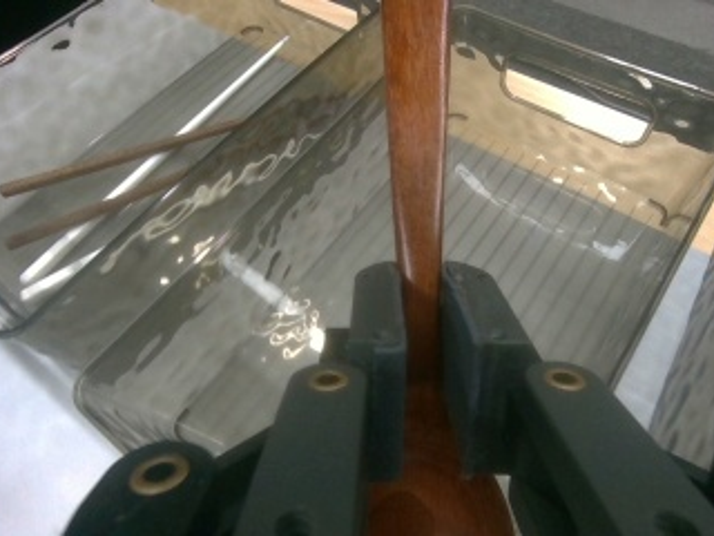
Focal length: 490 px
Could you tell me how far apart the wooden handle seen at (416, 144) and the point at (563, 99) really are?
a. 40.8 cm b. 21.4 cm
b
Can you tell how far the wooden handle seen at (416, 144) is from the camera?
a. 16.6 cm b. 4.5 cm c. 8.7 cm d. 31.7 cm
c
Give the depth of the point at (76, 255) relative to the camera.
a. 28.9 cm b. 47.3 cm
a
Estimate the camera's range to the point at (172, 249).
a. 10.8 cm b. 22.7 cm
b
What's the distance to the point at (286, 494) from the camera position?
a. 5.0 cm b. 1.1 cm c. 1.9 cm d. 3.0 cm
a
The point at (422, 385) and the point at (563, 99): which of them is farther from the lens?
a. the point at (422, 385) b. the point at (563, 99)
b
